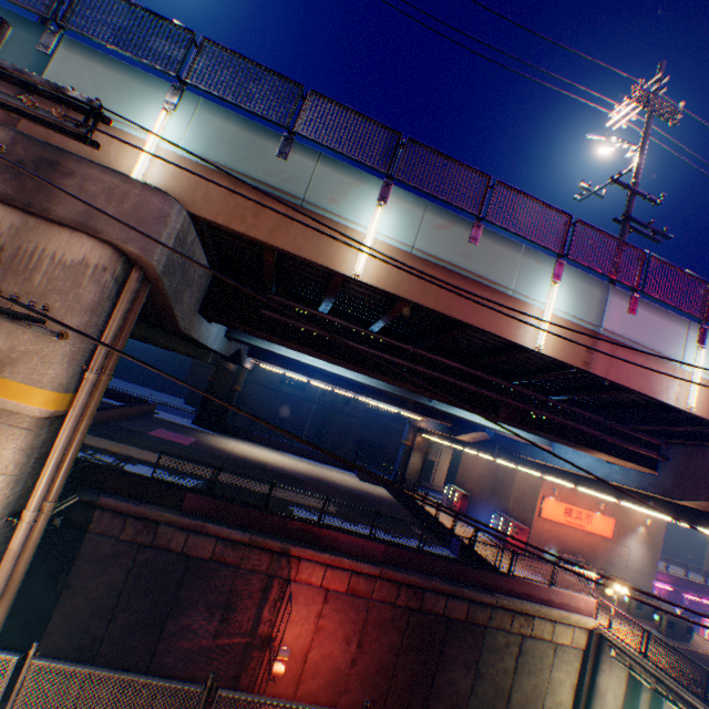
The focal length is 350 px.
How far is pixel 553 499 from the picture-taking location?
27.2 meters

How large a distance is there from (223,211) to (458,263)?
5.61 m

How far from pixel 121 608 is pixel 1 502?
11.3 meters

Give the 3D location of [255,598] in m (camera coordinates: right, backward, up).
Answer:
(-4.17, -14.92, -10.28)

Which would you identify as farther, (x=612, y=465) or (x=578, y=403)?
(x=612, y=465)

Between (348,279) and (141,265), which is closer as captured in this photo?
(141,265)

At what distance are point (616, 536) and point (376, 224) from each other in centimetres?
3347

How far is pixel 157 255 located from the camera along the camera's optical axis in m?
6.94

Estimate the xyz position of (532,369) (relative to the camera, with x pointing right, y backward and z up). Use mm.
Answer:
(5694, -11352, -479)

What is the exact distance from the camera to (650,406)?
11.0m

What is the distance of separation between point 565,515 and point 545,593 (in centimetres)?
1144

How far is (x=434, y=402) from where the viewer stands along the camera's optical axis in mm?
17844

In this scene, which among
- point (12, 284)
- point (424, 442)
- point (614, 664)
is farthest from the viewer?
point (424, 442)

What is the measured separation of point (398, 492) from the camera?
3164 centimetres

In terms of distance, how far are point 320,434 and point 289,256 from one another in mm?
44402

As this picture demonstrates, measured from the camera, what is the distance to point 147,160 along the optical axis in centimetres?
745

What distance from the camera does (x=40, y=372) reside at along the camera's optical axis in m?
6.15

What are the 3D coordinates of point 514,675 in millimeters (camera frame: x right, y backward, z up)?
(7677, -17000, -15380)

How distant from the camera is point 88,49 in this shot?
7418 mm

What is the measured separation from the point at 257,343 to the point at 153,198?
990cm

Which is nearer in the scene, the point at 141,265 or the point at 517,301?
the point at 141,265

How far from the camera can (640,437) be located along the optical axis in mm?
13344

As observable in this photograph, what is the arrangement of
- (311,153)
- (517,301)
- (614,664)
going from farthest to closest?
(614,664), (517,301), (311,153)
